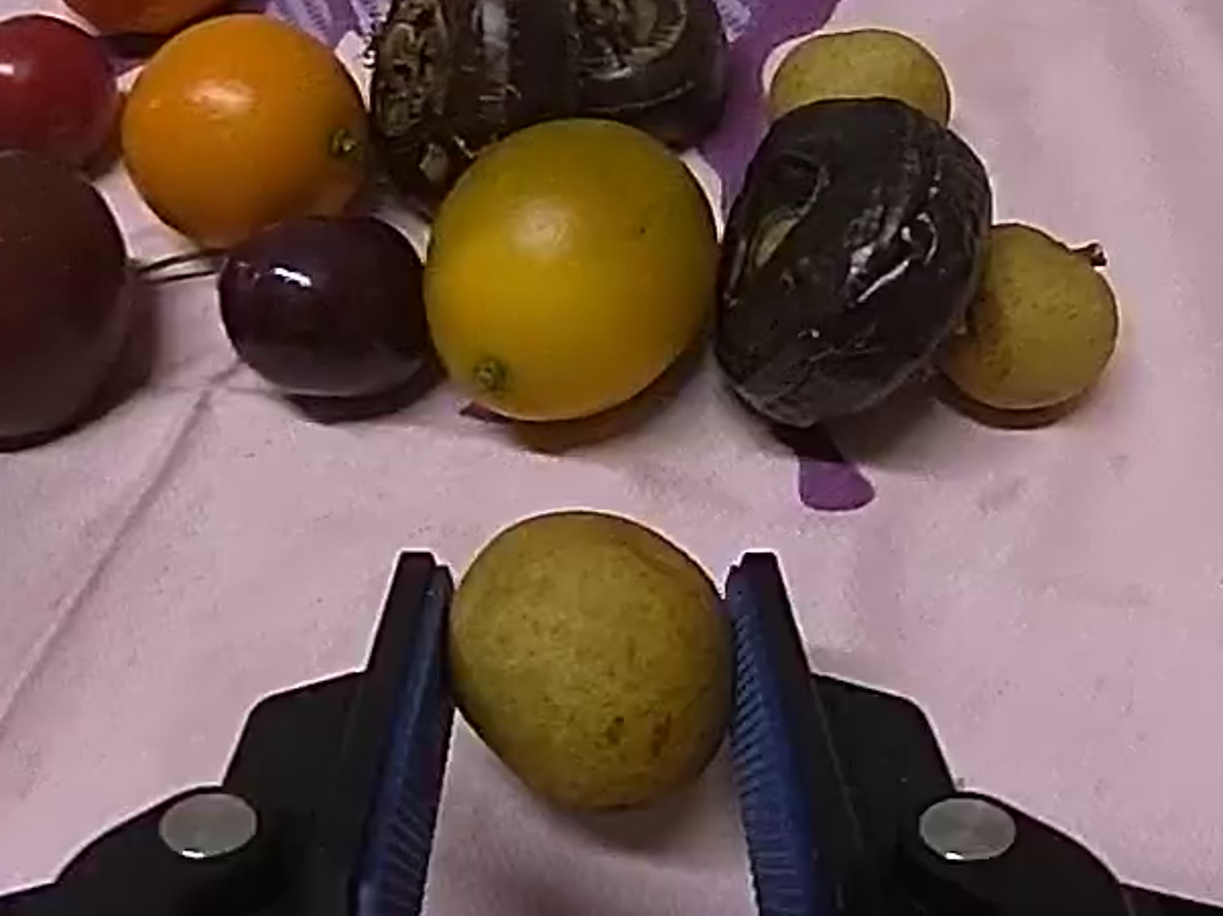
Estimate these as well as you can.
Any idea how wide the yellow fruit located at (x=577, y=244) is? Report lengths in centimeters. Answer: Maybe 3.6 centimeters.
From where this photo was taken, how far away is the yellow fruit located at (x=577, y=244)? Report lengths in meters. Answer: 0.151 meters from the camera.
